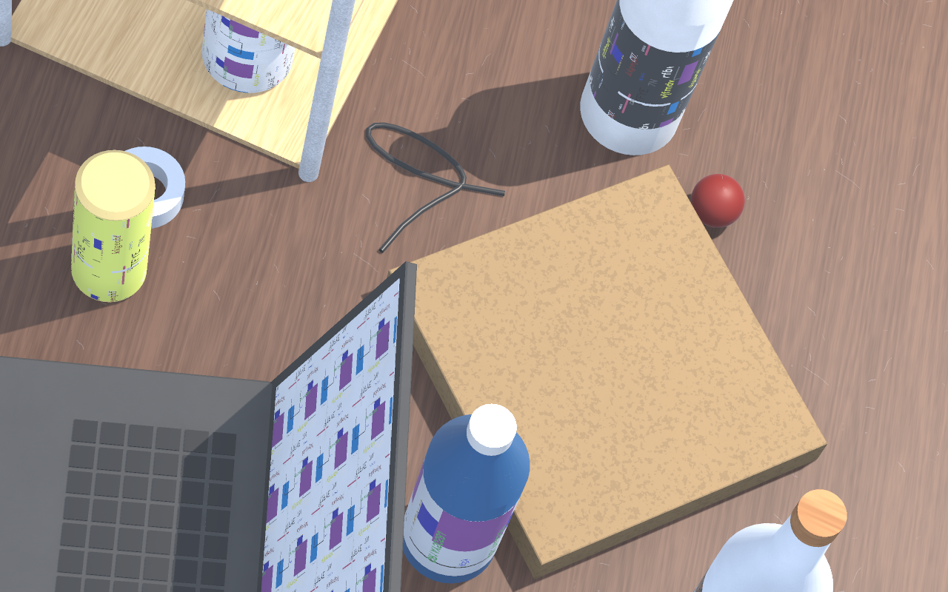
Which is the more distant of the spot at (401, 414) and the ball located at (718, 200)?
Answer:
ball located at (718, 200)
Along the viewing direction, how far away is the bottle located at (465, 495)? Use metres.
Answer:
1.77
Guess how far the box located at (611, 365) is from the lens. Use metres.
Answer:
1.96
